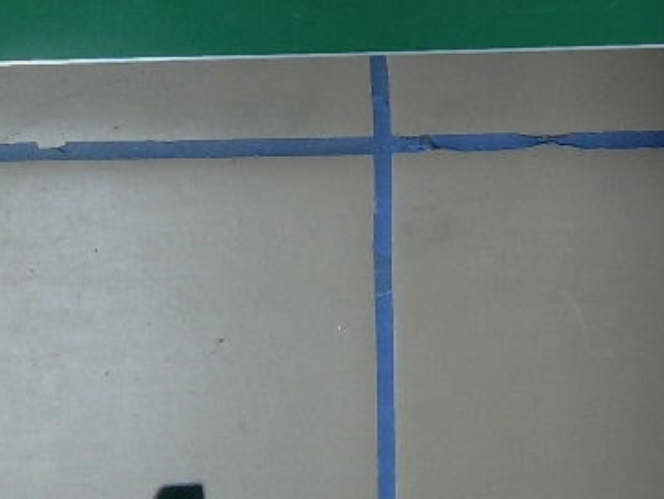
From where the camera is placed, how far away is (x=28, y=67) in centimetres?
47.9

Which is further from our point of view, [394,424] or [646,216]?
[394,424]

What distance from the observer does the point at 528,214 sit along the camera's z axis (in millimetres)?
480

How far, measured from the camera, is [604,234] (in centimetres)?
48.0

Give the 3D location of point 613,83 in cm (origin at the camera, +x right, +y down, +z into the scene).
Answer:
(15.7, -9.2, 46.3)

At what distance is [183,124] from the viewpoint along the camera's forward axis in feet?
1.575

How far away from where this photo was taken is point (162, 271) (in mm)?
497

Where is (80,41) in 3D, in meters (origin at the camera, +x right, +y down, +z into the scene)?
(-0.115, -0.096, 0.397)

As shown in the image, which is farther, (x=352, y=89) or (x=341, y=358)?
(x=341, y=358)

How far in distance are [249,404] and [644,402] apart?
0.231 m

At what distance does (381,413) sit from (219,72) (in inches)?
8.51

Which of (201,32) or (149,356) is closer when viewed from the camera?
(201,32)

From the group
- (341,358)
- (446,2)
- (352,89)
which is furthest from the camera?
(341,358)

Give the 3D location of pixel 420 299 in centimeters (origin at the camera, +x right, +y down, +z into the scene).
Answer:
(5.1, 2.9, 49.3)

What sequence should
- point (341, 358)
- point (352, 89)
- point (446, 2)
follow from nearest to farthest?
point (446, 2) → point (352, 89) → point (341, 358)

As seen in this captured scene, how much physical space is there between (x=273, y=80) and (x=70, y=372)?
0.673 feet

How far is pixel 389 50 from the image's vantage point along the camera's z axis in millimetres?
390

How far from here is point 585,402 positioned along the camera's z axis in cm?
50.0

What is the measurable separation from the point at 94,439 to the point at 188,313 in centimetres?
9.4

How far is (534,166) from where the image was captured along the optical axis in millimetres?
474

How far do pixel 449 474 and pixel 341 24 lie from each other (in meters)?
0.274

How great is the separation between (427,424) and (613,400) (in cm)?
11.0

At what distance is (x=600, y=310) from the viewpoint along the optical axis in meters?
0.488
